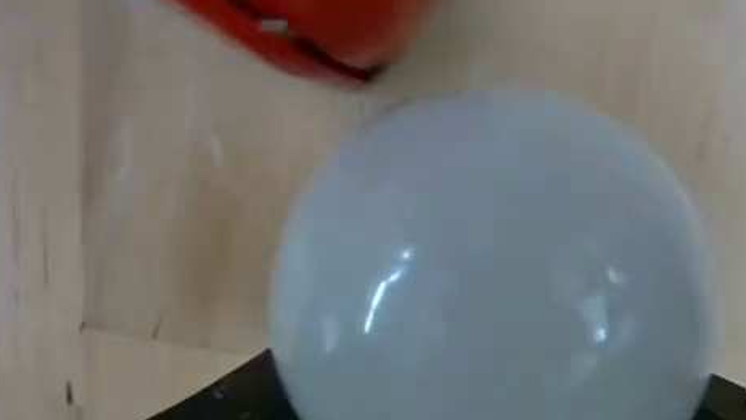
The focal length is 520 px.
the frosted-white lightbulb located at 495,306 alignment move from the gripper axis - right by 0.3 cm, up by 2.6 cm
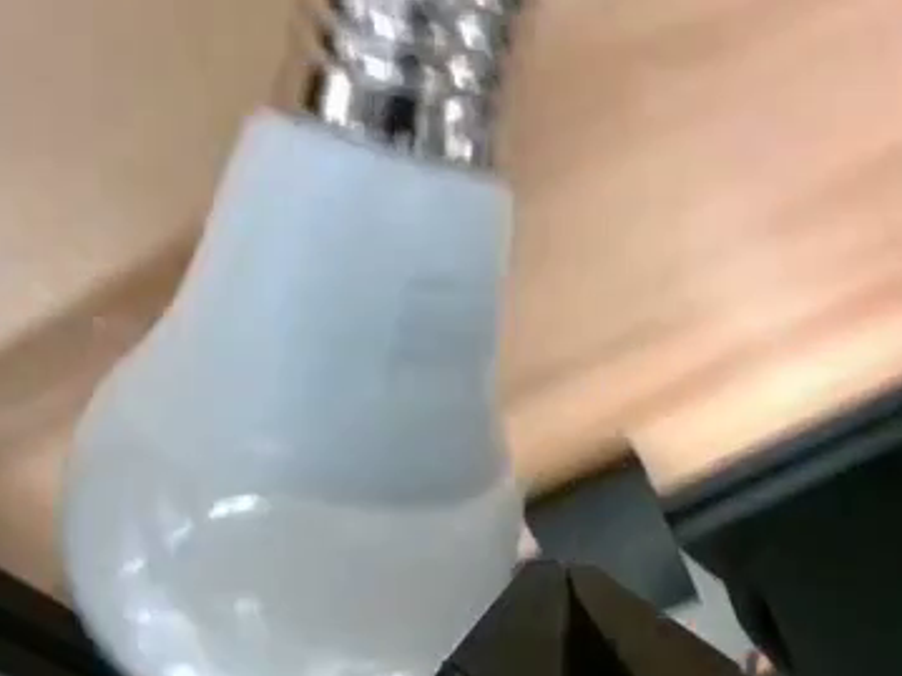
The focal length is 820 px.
the frosted-white lightbulb located at 310,473 alignment move from the gripper axis - left by 3.1 cm, up by 1.5 cm
